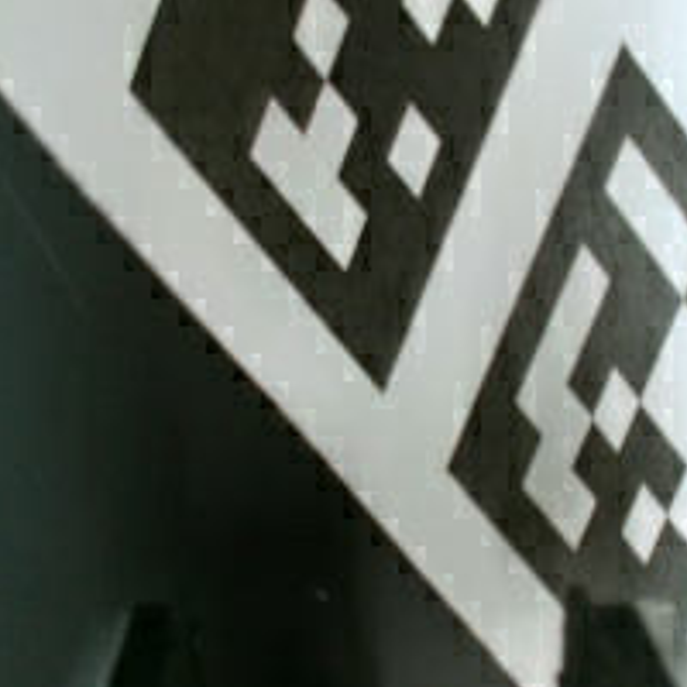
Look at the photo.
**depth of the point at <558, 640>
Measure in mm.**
It's 96 mm away.

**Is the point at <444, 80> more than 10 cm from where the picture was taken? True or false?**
false

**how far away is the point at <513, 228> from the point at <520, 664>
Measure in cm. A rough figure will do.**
My estimate is 4 cm.

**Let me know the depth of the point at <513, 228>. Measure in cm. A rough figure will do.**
I'd estimate 9 cm.

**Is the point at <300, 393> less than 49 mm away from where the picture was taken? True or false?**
false

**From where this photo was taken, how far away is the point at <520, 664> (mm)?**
I'd estimate 97 mm.

